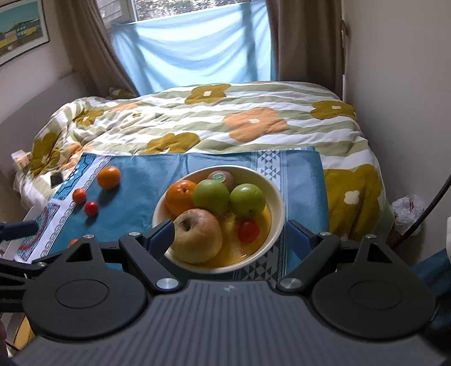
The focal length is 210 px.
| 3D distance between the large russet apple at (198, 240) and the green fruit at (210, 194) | 7.2 centimeters |
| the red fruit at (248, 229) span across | 3.0 centimeters |
